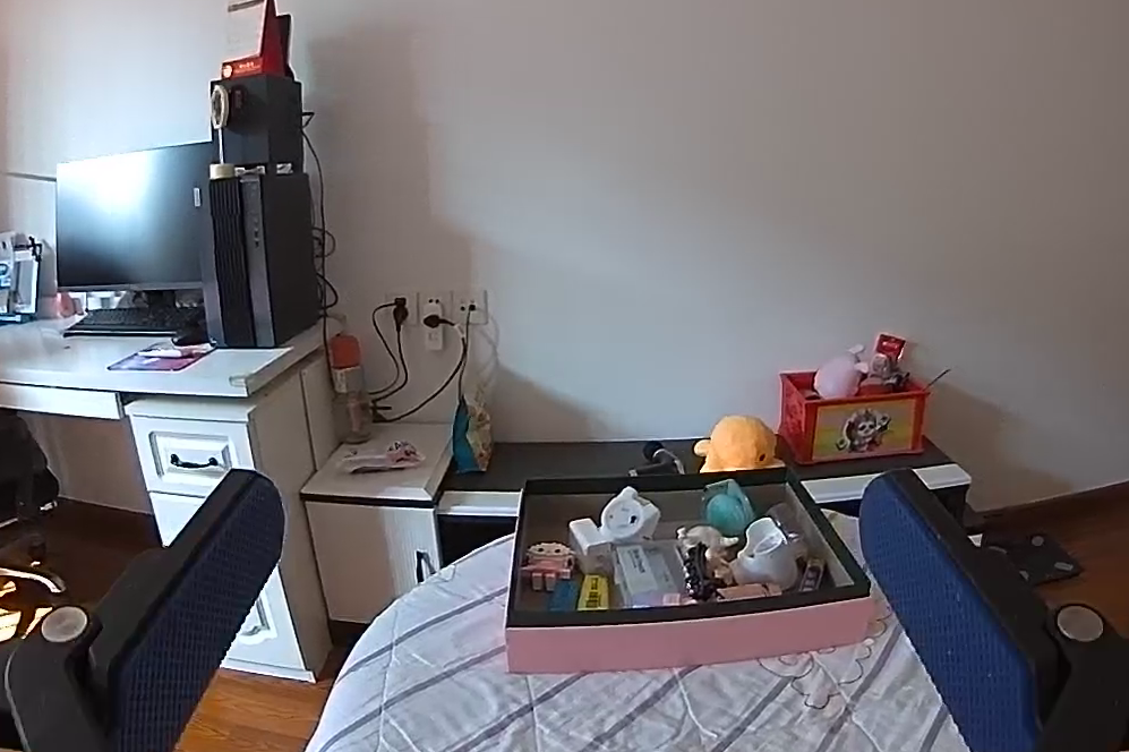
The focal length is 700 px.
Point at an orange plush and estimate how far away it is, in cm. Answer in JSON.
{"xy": [742, 445], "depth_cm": 141.1}
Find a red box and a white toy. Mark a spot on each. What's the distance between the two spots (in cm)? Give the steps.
Red box: at (874, 425), depth ≈ 147.9 cm
White toy: at (629, 517), depth ≈ 59.1 cm
Offset across the image ≈ 67.3 cm
Depth offset = 147.9 - 59.1 = 88.8 cm
Total distance = √(offset across the image² + depth offset²) = √(67.3² + 88.8²) = 111.4 cm
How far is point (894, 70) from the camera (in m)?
1.600
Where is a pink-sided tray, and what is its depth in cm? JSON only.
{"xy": [623, 639], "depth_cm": 45.7}
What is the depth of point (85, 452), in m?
1.824
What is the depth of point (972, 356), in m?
1.671
